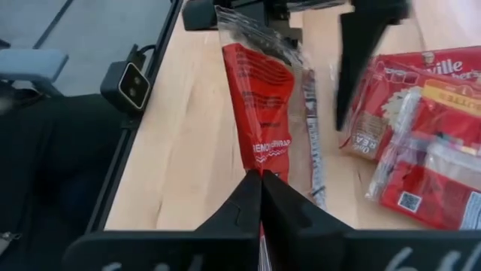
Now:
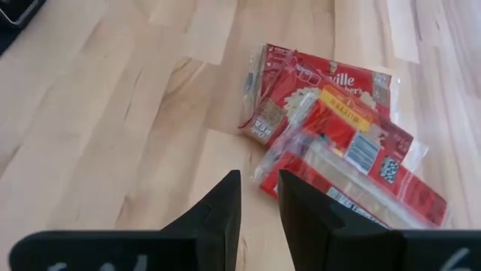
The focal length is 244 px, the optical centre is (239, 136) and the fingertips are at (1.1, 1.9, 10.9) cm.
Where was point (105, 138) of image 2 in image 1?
[220, 184]
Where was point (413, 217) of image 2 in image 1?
out of view
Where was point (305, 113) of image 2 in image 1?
[411, 116]
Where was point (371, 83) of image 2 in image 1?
out of view
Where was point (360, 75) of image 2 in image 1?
[468, 56]
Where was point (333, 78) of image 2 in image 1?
[432, 69]
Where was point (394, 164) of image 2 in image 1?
out of view
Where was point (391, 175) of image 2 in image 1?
out of view
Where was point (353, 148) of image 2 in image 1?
out of view
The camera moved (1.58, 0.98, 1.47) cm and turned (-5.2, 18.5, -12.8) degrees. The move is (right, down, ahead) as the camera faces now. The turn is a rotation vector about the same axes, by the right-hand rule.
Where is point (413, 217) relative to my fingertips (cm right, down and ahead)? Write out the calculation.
Match in image 1: out of view, so can't triangulate
Depth ≈ 21.8 cm
Right of the camera ≈ 15.8 cm
Down from the camera ≈ 7.3 cm
From the fingertips = (right, down, depth) - fingertips = (15.8, 7.3, 21.8) - (1.1, 1.9, 10.9) = (14.7, 5.4, 10.9) cm
Is that point where the fingertips would close? no
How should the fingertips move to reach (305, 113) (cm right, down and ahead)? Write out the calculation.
Match in image 1: (411, 116)
Lens distortion: small, but the parallax is too slight for a reliable depth
Depth ≈ 23.4 cm
Right of the camera = (x - centre x) * depth / focal length = (305 - 239) * 23.4 / 244 = 6.3 cm
Down from the camera = (y - centre y) * depth / focal length = (113 - 136) * 23.4 / 244 = -2.2 cm
From the fingertips = (right, down, depth) - fingertips = (6.3, -2.2, 23.4) - (1.1, 1.9, 10.9) = (5.2, -4.1, 12.5) cm
Is that point where the fingertips would close? no
